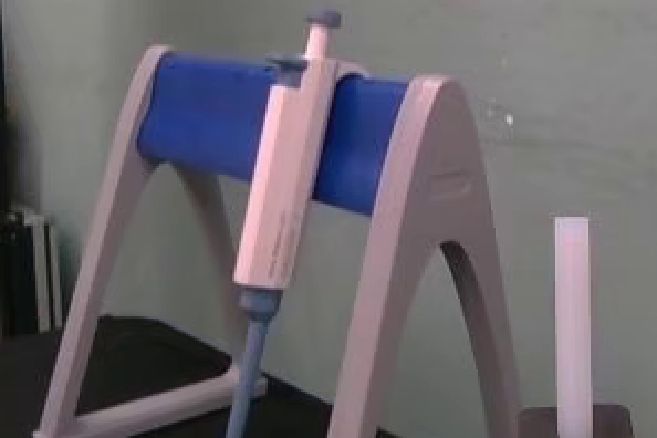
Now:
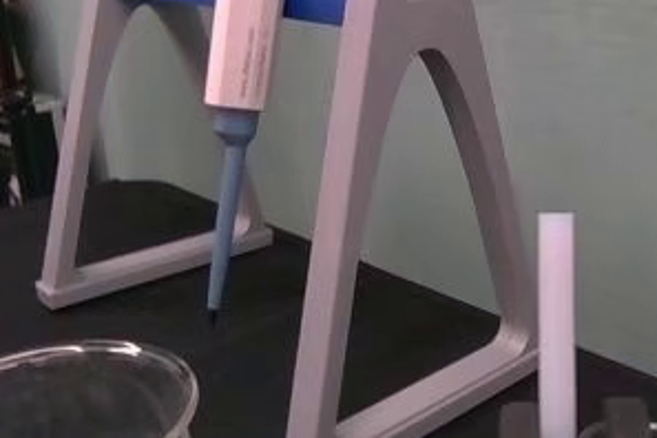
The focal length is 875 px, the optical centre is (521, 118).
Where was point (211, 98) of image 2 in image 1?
[240, 276]
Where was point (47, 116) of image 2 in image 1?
[28, 231]
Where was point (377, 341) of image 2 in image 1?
out of view
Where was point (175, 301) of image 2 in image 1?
out of view
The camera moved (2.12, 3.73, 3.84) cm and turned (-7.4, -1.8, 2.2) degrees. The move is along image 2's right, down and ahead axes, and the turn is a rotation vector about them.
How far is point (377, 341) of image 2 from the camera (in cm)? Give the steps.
In image 1: out of view, so can't triangulate
Depth ≈ 53.6 cm
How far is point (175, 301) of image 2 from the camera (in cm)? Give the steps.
In image 1: out of view, so can't triangulate
Depth ≈ 58.5 cm
